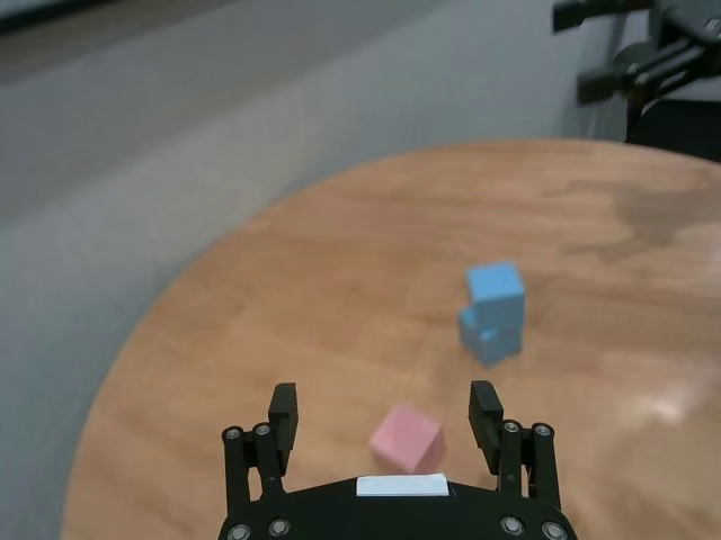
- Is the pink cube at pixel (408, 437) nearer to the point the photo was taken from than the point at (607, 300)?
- Yes.
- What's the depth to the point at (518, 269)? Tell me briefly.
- Somewhere near 36.0 centimetres.
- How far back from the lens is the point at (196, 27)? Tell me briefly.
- It's about 41.7 centimetres away.
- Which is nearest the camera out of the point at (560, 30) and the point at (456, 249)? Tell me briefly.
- I'd say the point at (560, 30).
